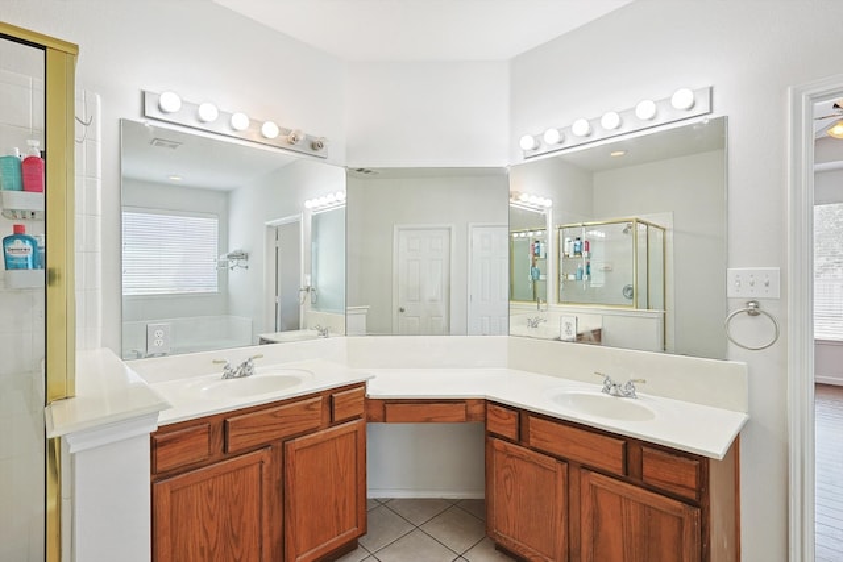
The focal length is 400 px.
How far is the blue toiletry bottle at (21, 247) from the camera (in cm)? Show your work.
Opposite edges: (21, 224), (21, 270)
Actual size ≈ 12.4 cm
Size in pixels = 270 - 224 = 46 px
Depth = focal length · actual size / size in pixels = 400 · 12.4 / 46 = 107.8 cm
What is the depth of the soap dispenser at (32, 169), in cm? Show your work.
Opposite edges: (33, 139), (32, 192)
Actual size ≈ 13.0 cm
Size in pixels = √((33 - 32)² + (192 - 139)²) = 53 px
Depth = focal length · actual size / size in pixels = 400 · 13.0 / 53 = 98.1 cm
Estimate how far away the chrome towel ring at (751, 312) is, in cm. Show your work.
Opposite edges: (725, 326), (779, 326)
Actual size ≈ 22.1 cm
Size in pixels = 779 - 725 = 54 px
Depth = focal length · actual size / size in pixels = 400 · 22.1 / 54 = 163.7 cm
